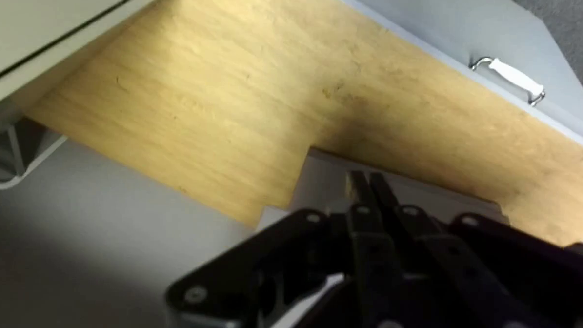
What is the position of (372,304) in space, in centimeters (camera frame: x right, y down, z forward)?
(1.8, 3.0, 7.7)

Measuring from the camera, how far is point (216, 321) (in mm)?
86

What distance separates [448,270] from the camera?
0.090m

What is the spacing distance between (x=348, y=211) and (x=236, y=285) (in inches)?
2.07

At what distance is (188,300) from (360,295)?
4.2 cm

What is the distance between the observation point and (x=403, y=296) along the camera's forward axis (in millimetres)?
88

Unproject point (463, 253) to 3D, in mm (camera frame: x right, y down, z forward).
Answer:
(47, 24, 97)

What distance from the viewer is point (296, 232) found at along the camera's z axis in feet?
0.381

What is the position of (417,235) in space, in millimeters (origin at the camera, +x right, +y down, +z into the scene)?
(40, 23, 114)

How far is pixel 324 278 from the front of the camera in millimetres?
125

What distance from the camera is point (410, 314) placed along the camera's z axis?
0.272ft

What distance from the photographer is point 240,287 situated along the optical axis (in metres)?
0.093

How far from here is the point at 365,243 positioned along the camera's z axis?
0.338 feet

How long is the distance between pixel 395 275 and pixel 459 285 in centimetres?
1.5

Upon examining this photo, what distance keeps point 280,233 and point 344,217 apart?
0.083ft

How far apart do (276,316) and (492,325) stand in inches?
2.51

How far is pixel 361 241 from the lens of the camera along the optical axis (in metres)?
0.104
